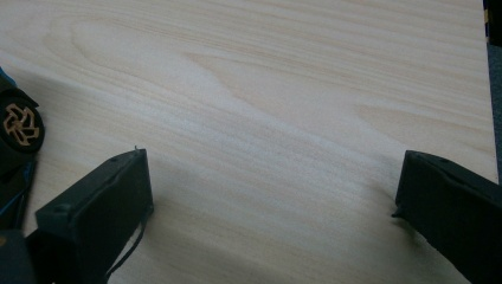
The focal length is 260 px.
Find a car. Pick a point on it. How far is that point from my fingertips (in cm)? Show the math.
Where the fingertips would meet: at (270, 161), depth: about 11.2 cm
Car: at (21, 123), depth: about 10.1 cm
Ahead = object depth - fingertip depth = 10.1 - 11.2 = -1.1 cm
Right of the fingertips: about -10.0 cm
Down from the fingertips: about -1.6 cm
Straight-line distance = sqrt(ahead^2 + right^2 + down^2) = sqrt((-1.1)^2 + (-10.0)^2 + (-1.6)^2) = 10.2 cm
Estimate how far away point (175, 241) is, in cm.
9.3
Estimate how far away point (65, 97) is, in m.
0.122
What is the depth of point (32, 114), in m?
0.108
